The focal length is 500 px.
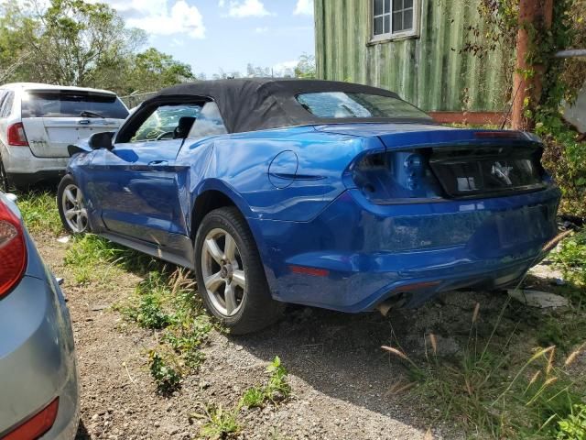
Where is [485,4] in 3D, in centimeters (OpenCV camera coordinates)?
(230, -258, 597)

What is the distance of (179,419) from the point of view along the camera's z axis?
2.37 meters

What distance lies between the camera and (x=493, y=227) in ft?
7.99

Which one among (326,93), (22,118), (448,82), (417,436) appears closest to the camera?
(417,436)

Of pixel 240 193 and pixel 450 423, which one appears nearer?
pixel 450 423

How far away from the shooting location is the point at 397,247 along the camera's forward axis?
2.22m

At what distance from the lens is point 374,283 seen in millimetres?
2238

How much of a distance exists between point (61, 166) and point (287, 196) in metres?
5.40

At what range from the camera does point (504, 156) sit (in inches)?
107

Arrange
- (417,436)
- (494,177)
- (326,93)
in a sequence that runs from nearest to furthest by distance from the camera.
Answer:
(417,436) → (494,177) → (326,93)

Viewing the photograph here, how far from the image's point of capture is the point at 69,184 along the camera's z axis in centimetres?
522

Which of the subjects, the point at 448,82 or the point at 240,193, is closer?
the point at 240,193

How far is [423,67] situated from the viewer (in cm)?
845

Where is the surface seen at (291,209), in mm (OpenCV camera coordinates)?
(-7, -52, 2463)

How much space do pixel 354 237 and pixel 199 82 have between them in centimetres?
203

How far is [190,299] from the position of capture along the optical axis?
11.8ft

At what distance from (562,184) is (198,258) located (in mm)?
3580

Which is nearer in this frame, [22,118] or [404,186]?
[404,186]

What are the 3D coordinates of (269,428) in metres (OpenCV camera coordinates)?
(-0.11, 0.94, 2.25)

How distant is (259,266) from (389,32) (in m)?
7.44

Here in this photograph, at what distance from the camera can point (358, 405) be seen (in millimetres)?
2391

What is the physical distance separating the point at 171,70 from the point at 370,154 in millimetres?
41604

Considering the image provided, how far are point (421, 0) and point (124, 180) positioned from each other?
6.32m
